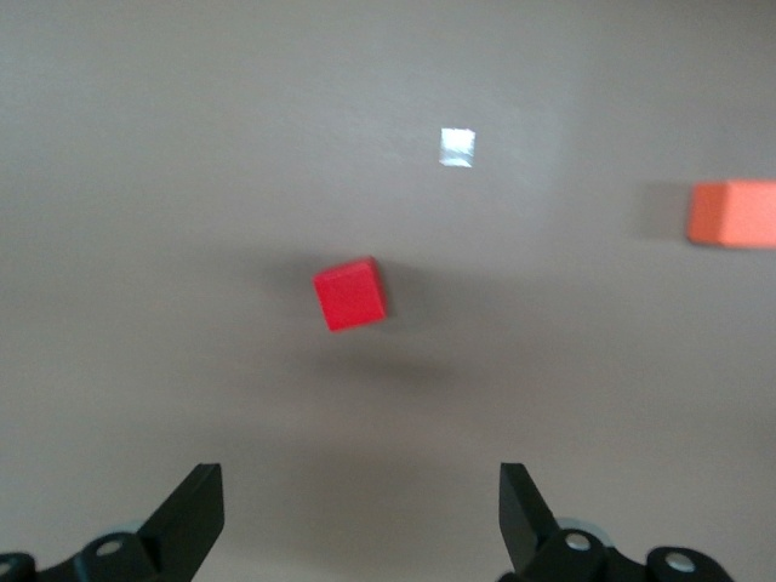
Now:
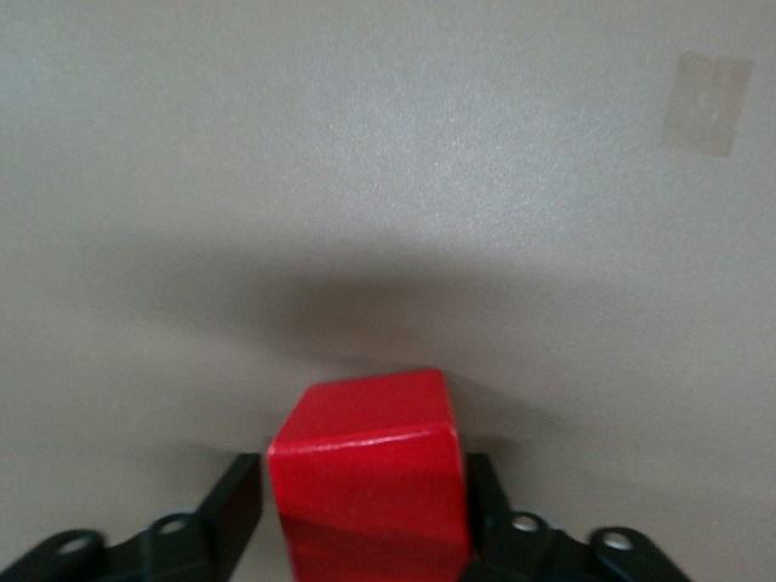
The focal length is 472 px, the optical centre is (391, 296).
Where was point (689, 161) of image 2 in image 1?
[451, 171]
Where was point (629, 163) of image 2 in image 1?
[429, 173]
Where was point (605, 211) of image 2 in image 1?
[423, 192]
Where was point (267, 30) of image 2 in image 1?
[293, 140]
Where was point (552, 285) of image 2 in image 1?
[408, 221]
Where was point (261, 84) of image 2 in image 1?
[293, 159]
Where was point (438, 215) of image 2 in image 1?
[363, 200]
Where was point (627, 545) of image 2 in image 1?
on the gripper
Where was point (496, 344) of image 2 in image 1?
[390, 246]
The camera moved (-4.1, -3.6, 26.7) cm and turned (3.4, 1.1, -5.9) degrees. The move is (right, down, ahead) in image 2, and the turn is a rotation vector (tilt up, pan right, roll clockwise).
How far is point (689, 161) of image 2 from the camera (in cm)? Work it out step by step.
Same point in image 1: (451, 171)
Lens distortion: small
Without the rotation = (451, 171) rotated by (-3.4, -1.1, 5.9) degrees = (452, 207)
Disparity in x = 452 - 689 = -237 px
Pixels from centre = 452 - 391 = 61 px
Depth = (focal length × move right - pixels from centre × move ahead) / disparity = (472 × (-4.1) - 61 × 26.7) / (-237) = (-1935.2 - 1628.7) / (-237) = -3563.9 / (-237) = 15.0 cm
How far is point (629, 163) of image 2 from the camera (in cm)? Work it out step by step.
Same point in image 1: (429, 173)
Lens distortion: small
Without the rotation = (429, 173) rotated by (-3.4, -1.1, 5.9) degrees = (430, 207)
Disparity in x = 430 - 629 = -199 px
Pixels from centre = 430 - 391 = 39 px
Depth = (focal length × move right - pixels from centre × move ahead) / disparity = (472 × (-4.1) - 39 × 26.7) / (-199) = (-1935.2 - 1041.3) / (-199) = -2976.5 / (-199) = 15.0 cm
